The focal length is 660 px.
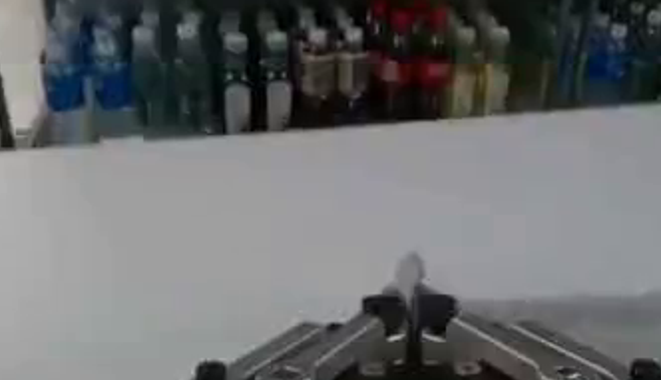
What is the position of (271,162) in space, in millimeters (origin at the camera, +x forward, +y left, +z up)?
(368, 32, 16)

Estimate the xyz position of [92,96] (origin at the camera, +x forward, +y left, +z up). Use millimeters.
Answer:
(1136, 405, 161)

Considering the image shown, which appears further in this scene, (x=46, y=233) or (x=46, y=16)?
(x=46, y=16)

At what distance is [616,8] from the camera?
1351 millimetres

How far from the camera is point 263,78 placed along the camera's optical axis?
1.19m

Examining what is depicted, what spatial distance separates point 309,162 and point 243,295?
0.370 feet

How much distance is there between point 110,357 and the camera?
248 millimetres

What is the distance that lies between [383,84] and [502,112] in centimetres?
26.1

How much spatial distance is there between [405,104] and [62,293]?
1.03 m

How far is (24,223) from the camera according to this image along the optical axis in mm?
314

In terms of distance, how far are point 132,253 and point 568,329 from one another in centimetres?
18.8

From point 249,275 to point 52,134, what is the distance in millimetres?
1003

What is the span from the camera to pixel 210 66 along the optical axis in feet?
3.78

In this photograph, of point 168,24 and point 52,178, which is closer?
point 52,178

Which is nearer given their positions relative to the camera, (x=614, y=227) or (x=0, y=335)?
(x=0, y=335)

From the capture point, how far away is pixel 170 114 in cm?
117.7

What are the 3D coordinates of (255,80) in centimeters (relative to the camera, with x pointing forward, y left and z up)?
(119.1, 13.4, 20.0)

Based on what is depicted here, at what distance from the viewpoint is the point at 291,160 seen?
369 millimetres

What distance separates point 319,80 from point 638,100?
696 mm

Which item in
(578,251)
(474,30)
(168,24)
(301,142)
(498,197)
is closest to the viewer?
(578,251)

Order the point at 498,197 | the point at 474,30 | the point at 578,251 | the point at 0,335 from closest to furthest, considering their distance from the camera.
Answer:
the point at 0,335 → the point at 578,251 → the point at 498,197 → the point at 474,30

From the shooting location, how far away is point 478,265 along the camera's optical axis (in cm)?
29.5

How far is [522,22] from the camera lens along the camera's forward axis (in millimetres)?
1252
